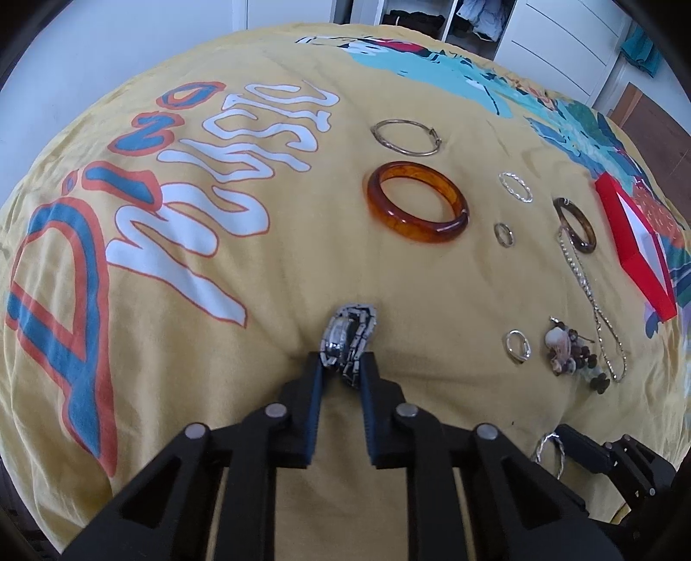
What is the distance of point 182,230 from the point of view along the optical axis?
0.121m

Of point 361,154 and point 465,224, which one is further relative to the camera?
point 361,154

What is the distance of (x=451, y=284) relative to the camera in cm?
14.3

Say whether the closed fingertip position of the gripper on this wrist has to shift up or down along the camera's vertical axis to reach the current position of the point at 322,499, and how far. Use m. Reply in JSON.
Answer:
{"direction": "down", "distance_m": 0.049}

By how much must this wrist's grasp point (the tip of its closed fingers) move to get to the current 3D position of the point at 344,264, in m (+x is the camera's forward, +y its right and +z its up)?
(0.005, 0.001, 0.048)

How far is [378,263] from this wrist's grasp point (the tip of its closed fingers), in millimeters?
54

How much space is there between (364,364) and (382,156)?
0.168 metres

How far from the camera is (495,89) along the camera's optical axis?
40.2 cm

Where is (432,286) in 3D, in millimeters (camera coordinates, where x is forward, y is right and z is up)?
(140, 50, 3)

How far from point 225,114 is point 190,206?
0.449 feet

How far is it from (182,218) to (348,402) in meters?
0.128

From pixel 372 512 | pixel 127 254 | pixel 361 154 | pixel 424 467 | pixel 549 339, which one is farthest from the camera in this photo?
pixel 361 154

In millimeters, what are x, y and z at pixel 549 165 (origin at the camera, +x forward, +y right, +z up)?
(256, 293, 177)

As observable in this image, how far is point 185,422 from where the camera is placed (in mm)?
85

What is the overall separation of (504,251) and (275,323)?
16.1 cm

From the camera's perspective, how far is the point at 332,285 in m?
0.128

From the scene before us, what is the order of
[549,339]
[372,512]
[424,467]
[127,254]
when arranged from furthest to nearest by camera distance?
[549,339], [127,254], [372,512], [424,467]

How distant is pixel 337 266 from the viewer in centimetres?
13.4

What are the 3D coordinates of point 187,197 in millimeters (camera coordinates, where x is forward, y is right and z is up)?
(130, -91, 55)

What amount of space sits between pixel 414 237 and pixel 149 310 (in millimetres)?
151

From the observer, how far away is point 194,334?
101 mm

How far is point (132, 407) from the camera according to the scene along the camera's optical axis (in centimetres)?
8.2

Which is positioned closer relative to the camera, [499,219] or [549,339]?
[549,339]

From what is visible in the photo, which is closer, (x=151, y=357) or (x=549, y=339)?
(x=151, y=357)

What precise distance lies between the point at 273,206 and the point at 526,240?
0.194m

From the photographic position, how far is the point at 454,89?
0.319 meters

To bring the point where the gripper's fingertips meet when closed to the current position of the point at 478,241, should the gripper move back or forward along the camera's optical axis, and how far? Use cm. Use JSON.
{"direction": "forward", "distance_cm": 3.5}
